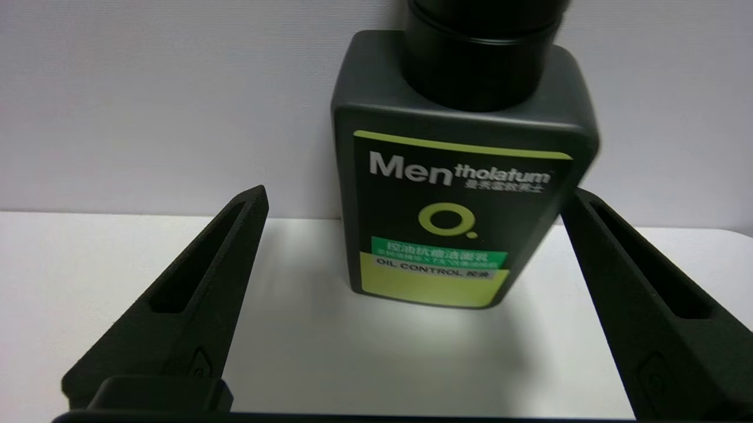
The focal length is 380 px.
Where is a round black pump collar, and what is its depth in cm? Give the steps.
Location: (479, 70)
Opposite edges: (402, 55), (547, 55)
Span in the image = 547 - 402 = 145 px
Real span ~ 3.3 cm
Depth = focal length * real span / span in the image = 380 * 3.3 / 145 = 8.6 cm
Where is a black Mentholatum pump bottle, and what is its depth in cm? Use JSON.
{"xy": [435, 205], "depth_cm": 10.9}
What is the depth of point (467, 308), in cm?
16.3
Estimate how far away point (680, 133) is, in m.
0.149
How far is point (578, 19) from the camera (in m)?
0.114
